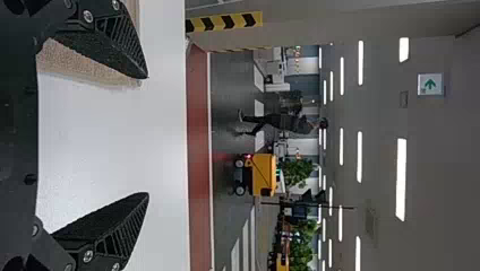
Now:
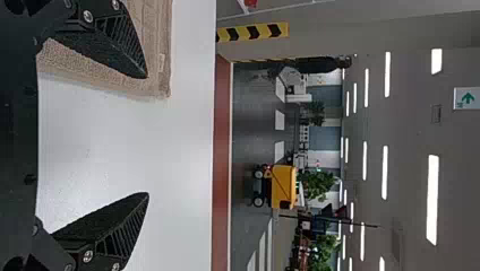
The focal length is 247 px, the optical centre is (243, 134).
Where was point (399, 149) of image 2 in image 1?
[371, 134]
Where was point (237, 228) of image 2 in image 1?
[219, 217]
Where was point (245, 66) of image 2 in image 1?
[221, 56]
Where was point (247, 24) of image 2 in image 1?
[221, 13]
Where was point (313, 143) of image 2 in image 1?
[292, 132]
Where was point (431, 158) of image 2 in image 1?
[400, 141]
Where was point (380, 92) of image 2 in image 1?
[355, 80]
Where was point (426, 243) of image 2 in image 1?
[395, 220]
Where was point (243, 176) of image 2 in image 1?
[224, 166]
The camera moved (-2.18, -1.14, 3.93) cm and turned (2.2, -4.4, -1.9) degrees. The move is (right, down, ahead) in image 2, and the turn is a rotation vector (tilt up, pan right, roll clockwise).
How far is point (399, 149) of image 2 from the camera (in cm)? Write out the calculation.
In image 1: (371, 134)
Lens distortion: small
Without the rotation = (371, 134) rotated by (-2.2, 4.4, 1.9) degrees = (396, 148)
Shift in x = 396 - 399 = -3 px, too small to triangulate
Estimated depth ~ 500.7 cm
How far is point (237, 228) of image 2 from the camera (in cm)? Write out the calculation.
In image 1: (219, 217)
Lens distortion: small
Without the rotation = (219, 217) rotated by (-2.2, 4.4, 1.9) degrees = (235, 227)
Shift in x = 235 - 237 = -2 px, too small to triangulate
Estimated depth ~ 360.1 cm
